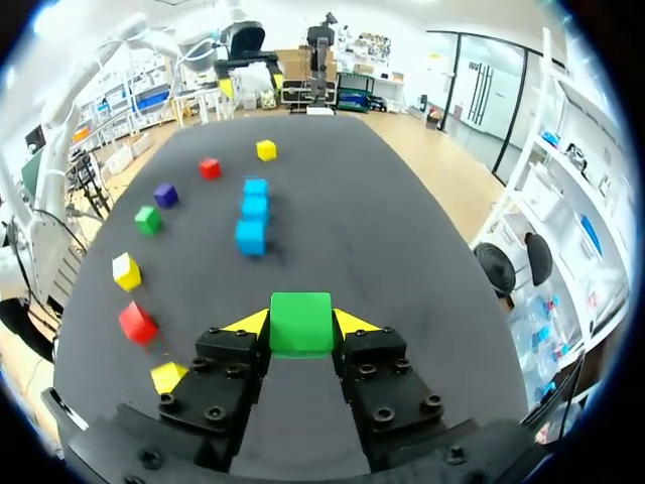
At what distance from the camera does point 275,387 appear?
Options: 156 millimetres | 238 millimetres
156 millimetres

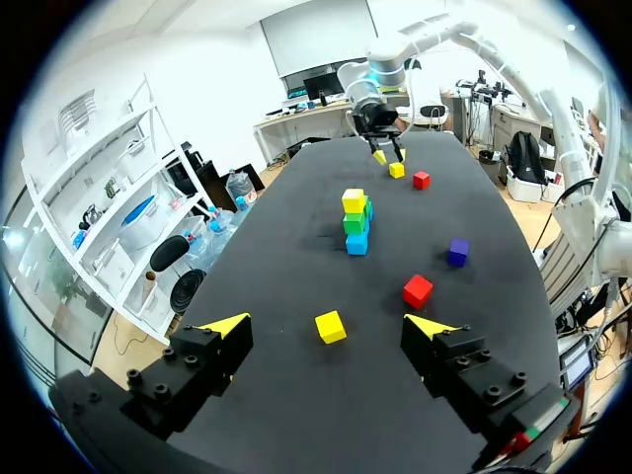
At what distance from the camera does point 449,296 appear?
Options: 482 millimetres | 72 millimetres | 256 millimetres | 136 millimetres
256 millimetres

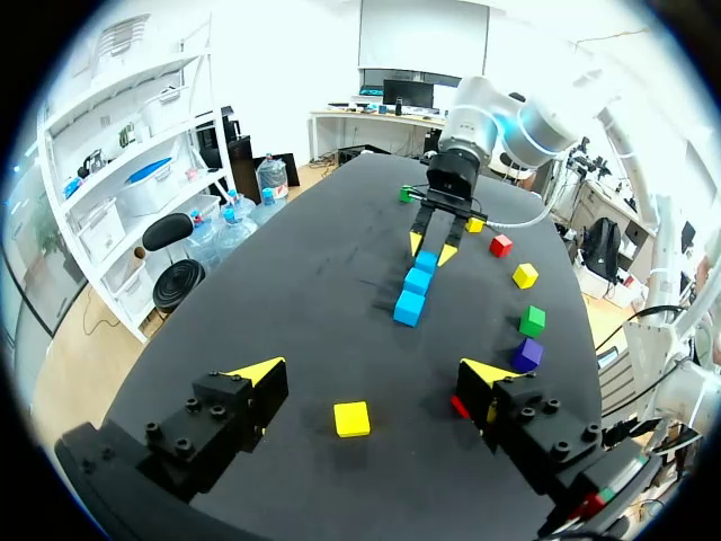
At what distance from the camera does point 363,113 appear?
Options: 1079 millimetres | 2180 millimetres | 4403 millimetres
2180 millimetres

